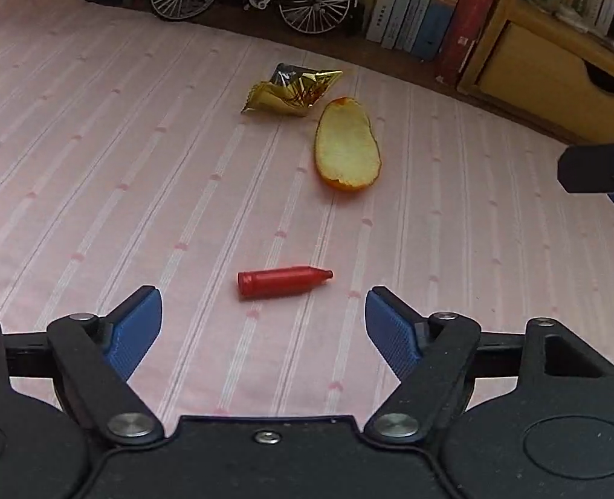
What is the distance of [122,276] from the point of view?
0.200 metres

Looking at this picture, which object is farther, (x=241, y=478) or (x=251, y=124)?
(x=251, y=124)

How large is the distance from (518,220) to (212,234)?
20.3 centimetres

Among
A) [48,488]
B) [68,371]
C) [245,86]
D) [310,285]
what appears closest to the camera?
[48,488]

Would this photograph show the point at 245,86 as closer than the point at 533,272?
No

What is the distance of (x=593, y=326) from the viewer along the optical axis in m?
0.252

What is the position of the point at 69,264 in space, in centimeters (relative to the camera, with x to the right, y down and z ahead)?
(-11.2, 1.0, 19.5)

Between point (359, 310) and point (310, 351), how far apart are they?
3.4 centimetres

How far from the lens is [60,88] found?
0.255 m

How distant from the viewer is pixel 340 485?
2.12 inches

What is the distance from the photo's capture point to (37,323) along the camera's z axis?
0.576 feet

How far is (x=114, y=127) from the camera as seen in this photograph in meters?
0.248

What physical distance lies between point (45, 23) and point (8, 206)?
0.629ft

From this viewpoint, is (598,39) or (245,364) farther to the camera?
(598,39)

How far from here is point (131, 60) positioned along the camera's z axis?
0.286 meters

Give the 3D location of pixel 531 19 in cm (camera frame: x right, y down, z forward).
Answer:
(19.0, -17.9, 30.3)

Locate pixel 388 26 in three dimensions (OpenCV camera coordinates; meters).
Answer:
(0.077, -0.197, 0.368)

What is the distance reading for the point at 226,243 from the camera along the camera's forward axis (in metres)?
0.224

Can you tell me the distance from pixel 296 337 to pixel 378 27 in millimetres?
301

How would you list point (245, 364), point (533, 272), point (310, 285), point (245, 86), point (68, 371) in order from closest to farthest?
point (68, 371) < point (245, 364) < point (310, 285) < point (533, 272) < point (245, 86)

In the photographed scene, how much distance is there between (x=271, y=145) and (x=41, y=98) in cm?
15.7

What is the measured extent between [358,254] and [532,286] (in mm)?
118

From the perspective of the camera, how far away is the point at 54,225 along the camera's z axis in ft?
0.666
